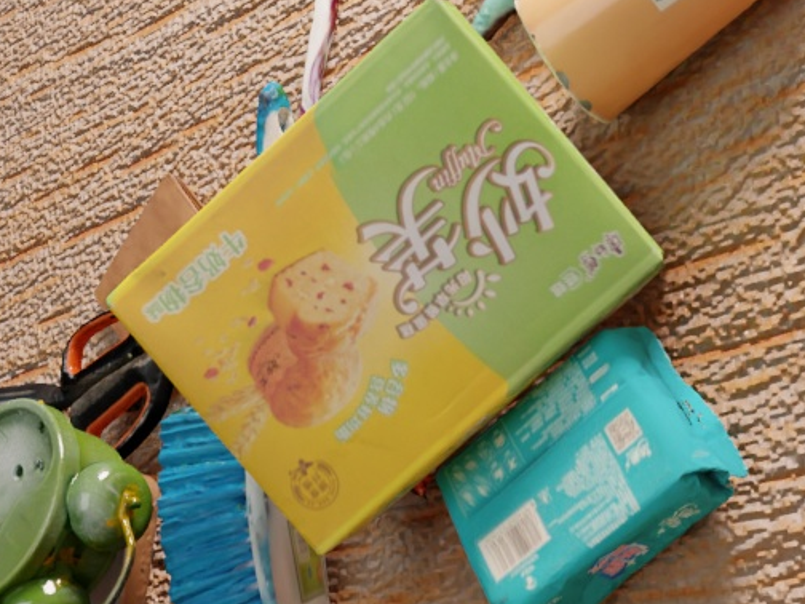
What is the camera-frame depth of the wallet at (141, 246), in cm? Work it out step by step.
Edge pixels: (195, 195), (97, 295)
Physical size across the line of sight ≈ 8.8 cm
Apparent size = √((195 - 97)² + (295 - 195)²) = 140 px
Focal length ≈ 1470 px
Distance = focal length × physical size / apparent size = 1470 × 8.8 / 140 = 92.4 cm
